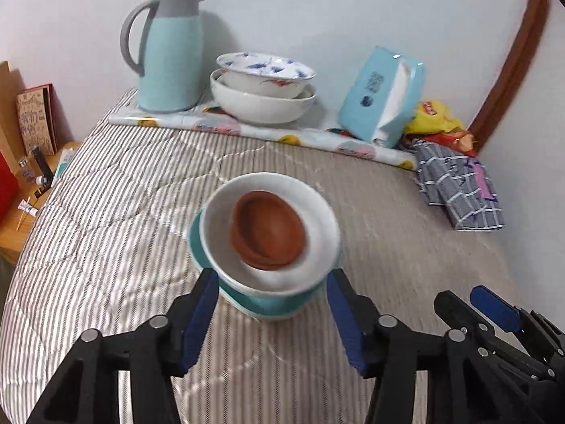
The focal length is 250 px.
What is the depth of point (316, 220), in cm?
23.7
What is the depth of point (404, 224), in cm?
35.7
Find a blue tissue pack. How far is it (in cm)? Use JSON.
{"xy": [381, 101], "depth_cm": 39.7}
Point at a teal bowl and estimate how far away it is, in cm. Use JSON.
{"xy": [269, 304], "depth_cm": 20.6}
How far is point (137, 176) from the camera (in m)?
0.308
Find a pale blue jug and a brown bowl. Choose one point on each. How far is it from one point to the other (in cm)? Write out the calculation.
Pale blue jug: pixel (171, 53), depth ≈ 32.3 cm
Brown bowl: pixel (267, 235), depth ≈ 22.6 cm
Gap in the image plane ≈ 32.9 cm
Depth gap = 32.3 − 22.6 = 9.7 cm
Total distance = √(gap in the image plane² + depth gap²) = √(32.9² + 9.7²) = 34.3 cm
